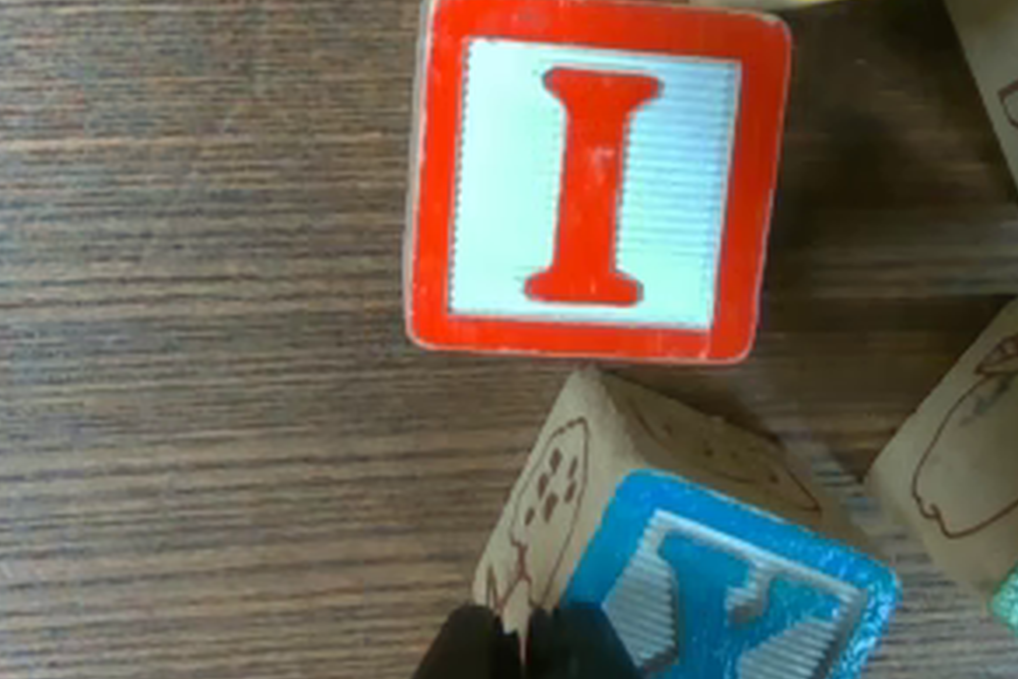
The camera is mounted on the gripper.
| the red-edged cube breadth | 30 mm |
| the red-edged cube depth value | 92 mm |
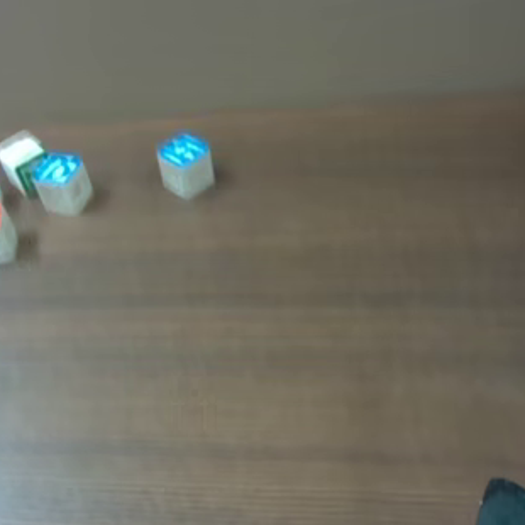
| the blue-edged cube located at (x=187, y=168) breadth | 38 mm |
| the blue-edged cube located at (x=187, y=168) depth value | 403 mm |
